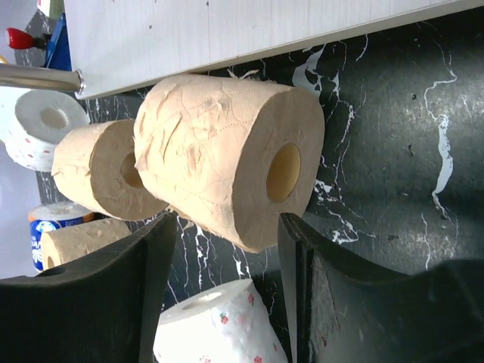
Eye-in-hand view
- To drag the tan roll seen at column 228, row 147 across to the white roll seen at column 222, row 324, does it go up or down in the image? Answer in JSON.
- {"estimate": "down"}
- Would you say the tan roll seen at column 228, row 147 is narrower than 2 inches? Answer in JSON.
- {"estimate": false}
